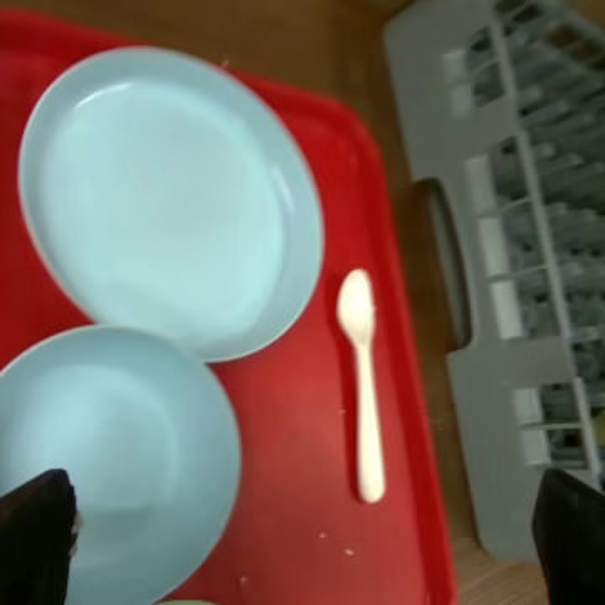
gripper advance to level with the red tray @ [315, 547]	0.164 m
